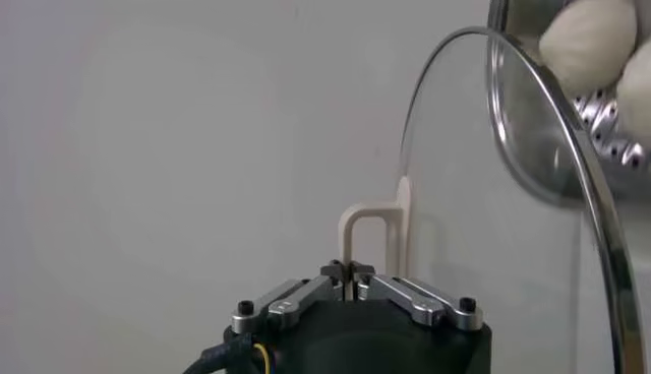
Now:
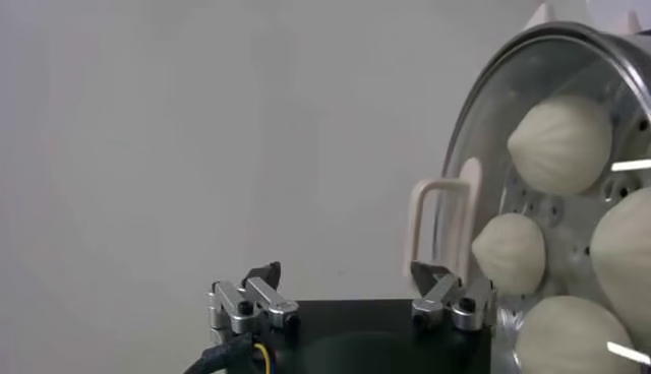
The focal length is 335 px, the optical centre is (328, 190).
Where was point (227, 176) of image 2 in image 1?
[247, 52]
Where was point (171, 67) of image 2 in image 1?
out of view
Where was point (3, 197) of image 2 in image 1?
[19, 93]
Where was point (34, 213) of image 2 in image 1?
[53, 109]
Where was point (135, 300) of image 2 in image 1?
[169, 190]
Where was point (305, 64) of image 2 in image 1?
out of view
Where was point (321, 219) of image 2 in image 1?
[352, 88]
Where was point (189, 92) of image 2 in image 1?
out of view
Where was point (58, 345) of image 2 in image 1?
[101, 239]
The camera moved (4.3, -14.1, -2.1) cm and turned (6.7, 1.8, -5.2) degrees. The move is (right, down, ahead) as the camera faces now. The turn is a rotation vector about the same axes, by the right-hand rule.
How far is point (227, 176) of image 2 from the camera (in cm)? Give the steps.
Match in image 1: (247, 52)
Lens distortion: small
Corrected for the turn = (247, 52) rotated by (-6.7, -1.8, 5.2) degrees = (250, 88)
Shift in y = 88 - 176 = -88 px
Pixels from centre = 88 - 190 = -102 px
Depth = (focal length * move down - pixels from centre * move ahead) / shift = (335 * (-14.1) - (-102) * (-2.1)) / (-88) = (-4723.5 - 214.2) / (-88) = -4937.7 / (-88) = 56.1 cm
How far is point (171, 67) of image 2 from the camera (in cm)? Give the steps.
Match in image 1: out of view, so can't triangulate
Depth by eye ≈ 56.9 cm
